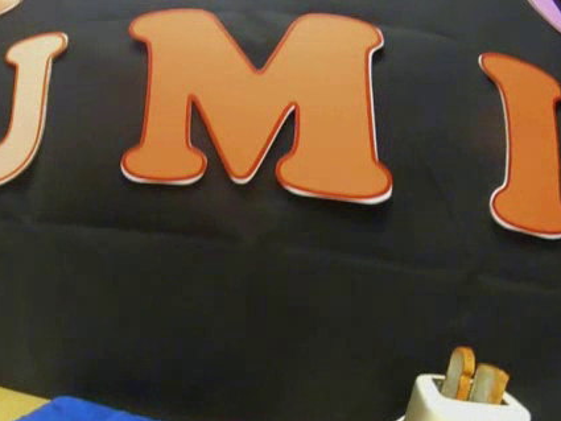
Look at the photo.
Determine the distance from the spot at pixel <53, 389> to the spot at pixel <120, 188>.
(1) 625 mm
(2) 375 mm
2
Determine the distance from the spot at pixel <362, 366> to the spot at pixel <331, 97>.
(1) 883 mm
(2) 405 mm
2
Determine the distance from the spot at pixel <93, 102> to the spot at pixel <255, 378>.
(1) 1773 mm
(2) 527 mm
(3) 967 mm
2
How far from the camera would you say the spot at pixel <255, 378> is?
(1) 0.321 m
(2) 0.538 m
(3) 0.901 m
2
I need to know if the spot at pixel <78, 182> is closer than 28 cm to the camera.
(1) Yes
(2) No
2
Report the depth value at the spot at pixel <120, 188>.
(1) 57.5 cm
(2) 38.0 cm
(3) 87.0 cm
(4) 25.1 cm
1
